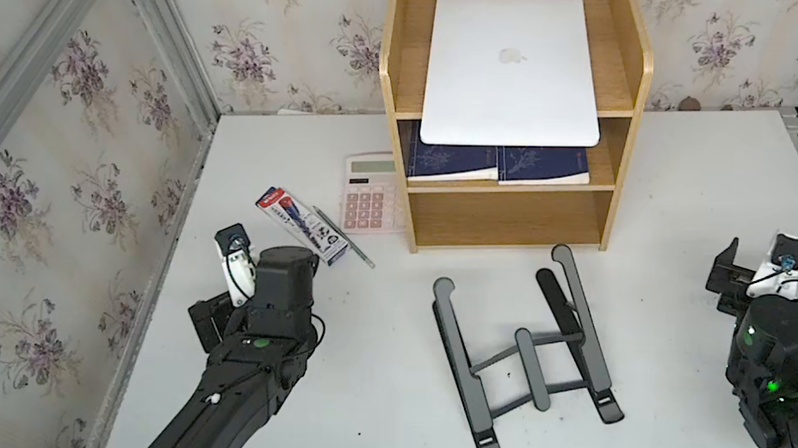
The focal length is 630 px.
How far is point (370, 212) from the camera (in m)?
1.057
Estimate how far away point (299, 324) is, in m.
0.683
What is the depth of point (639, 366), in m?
0.893
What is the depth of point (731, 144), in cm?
119.6
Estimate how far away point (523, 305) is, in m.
0.970
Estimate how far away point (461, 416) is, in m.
0.854
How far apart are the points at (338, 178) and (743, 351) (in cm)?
71.9
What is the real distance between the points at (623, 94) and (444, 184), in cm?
28.0
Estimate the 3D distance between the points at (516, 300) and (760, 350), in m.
0.396
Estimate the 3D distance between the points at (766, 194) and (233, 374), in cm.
91.5
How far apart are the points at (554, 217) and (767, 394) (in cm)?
45.4
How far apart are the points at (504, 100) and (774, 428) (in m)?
0.470
